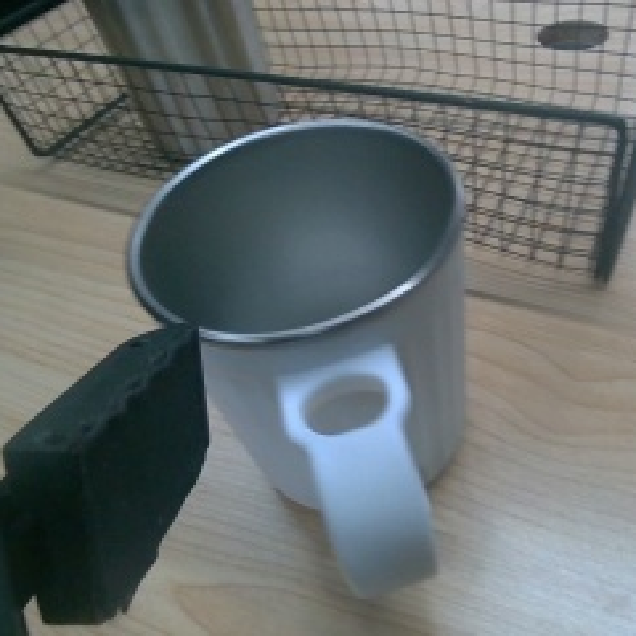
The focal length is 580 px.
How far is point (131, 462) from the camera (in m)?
0.071
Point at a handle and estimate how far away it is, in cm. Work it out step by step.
Pixel: (364, 483)
Edge pixels: (333, 364), (402, 586)
Apparent span = √((402 − 333)² + (586 − 364)²) = 232 px
True span ≈ 4.8 cm
Distance from the camera = focal length × true span / apparent span = 580 × 4.8 / 232 = 12.0 cm
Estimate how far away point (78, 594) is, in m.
0.065
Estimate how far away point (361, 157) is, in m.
0.177
